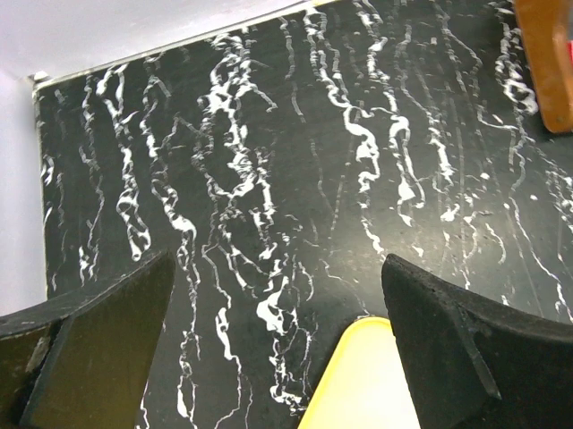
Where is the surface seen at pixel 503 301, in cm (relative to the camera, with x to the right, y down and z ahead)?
(21.1, 8.0, 32.8)

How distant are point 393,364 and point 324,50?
350mm

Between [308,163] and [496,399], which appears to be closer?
[496,399]

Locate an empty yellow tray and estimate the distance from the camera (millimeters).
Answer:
(358, 389), 329 millimeters

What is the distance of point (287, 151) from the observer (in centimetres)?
39.3

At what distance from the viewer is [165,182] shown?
41.0 cm

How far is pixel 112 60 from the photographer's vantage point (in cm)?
45.7

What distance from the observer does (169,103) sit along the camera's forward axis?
1.413 feet

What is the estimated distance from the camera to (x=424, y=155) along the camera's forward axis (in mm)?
368

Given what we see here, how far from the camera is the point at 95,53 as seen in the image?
45.3 centimetres

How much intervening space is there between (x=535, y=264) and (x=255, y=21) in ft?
1.355

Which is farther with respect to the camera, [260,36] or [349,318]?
[260,36]

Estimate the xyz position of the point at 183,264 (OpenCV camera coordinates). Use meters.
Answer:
(-0.106, 0.053, 0.386)

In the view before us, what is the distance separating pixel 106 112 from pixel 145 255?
0.195 m

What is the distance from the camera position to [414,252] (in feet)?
1.148

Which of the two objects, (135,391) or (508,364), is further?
(135,391)

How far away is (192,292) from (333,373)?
0.547ft

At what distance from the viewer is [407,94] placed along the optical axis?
0.385 m
